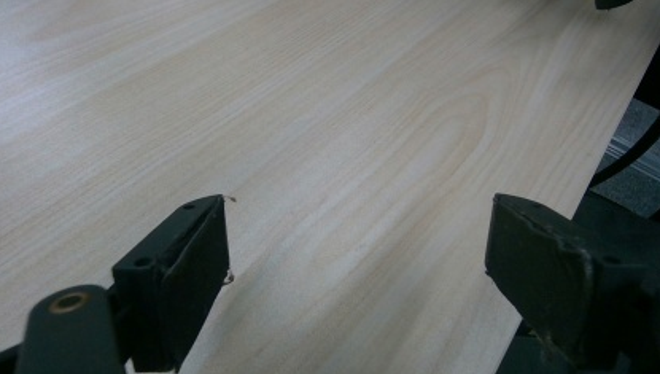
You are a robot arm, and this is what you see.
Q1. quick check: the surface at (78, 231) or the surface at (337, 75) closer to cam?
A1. Going with the surface at (78, 231).

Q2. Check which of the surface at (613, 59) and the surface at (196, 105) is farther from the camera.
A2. Probably the surface at (613, 59).

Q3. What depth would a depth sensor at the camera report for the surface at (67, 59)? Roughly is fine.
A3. 16 centimetres, roughly.

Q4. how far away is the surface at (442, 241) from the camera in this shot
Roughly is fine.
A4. 13 centimetres or so.

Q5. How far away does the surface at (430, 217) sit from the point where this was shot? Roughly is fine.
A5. Close to 13 centimetres.

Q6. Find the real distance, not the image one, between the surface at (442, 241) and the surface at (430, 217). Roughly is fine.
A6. I'd say 1 centimetre.

